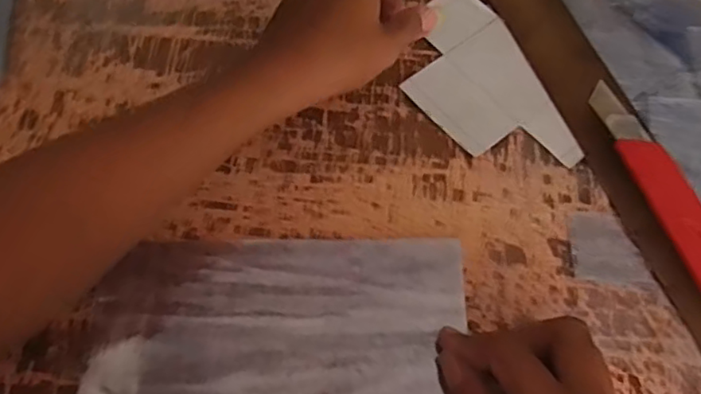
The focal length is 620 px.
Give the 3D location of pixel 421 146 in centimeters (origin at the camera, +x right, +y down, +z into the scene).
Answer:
(4.9, -3.5, 42.5)

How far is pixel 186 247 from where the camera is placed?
0.386m

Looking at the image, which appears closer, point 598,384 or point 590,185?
point 598,384

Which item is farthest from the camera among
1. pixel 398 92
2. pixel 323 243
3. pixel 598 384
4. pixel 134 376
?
pixel 398 92

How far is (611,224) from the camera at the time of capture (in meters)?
0.398

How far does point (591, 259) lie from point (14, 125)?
0.400m

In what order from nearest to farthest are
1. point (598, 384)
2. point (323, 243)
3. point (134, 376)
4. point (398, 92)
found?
point (598, 384) < point (134, 376) < point (323, 243) < point (398, 92)

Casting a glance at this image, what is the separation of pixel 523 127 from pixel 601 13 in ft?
0.426

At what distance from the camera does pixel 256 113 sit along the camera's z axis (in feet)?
1.162

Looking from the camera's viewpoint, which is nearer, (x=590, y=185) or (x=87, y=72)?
(x=590, y=185)

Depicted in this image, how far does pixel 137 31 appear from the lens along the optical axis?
0.469 m

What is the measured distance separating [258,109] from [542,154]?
0.650 ft

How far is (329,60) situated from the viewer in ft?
1.222

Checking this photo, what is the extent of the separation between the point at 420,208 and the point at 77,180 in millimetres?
207

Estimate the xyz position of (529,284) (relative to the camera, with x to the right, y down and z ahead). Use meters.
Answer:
(0.112, 0.055, 0.382)

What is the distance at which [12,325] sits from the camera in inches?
11.67

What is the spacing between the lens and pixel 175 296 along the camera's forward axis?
37.8 centimetres

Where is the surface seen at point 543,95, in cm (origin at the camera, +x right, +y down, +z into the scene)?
(13.9, -7.3, 43.8)

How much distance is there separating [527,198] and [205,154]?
0.688ft

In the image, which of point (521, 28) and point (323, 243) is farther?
point (521, 28)

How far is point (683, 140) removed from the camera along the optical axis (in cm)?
41.5

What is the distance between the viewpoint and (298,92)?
0.367 metres

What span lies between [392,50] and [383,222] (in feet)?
0.371
